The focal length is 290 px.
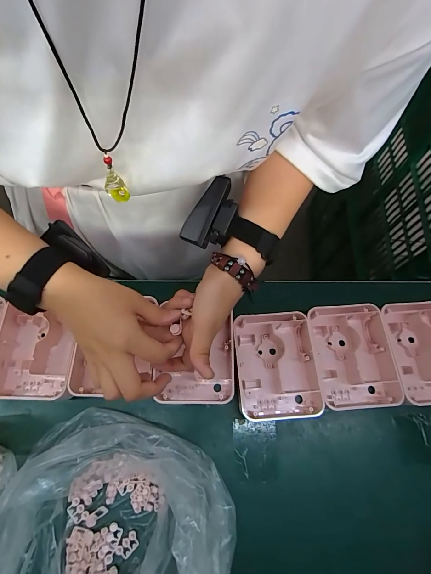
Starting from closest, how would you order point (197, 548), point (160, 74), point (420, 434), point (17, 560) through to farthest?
point (160, 74) → point (197, 548) → point (17, 560) → point (420, 434)

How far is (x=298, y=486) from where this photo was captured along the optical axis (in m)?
0.349

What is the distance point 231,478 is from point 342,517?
5.39 inches

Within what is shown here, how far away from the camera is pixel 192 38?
0.153 meters

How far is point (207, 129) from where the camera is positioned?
192mm

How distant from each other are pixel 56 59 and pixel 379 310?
40.7 cm

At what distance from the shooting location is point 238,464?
1.160ft

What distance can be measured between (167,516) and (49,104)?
1.189 ft

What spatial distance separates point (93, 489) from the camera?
12.95 inches

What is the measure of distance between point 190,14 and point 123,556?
463mm

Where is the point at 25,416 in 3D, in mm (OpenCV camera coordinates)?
(-243, 166, 374)

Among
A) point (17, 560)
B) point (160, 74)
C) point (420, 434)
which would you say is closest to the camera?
point (160, 74)

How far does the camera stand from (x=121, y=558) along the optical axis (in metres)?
0.315

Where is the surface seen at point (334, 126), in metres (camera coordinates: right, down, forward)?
(0.098, -0.133, 0.242)

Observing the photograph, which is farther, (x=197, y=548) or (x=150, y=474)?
(x=150, y=474)

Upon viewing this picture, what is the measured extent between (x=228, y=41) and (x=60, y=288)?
8.37 inches

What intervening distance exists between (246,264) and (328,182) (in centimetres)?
11.6

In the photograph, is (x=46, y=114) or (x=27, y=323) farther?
(x=27, y=323)

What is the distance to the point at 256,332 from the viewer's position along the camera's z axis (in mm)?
402

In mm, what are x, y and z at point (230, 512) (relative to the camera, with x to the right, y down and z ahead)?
(16, 237, 307)

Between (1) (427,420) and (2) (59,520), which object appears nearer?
(2) (59,520)

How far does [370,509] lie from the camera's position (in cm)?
34.3

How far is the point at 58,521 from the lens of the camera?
30.8 centimetres
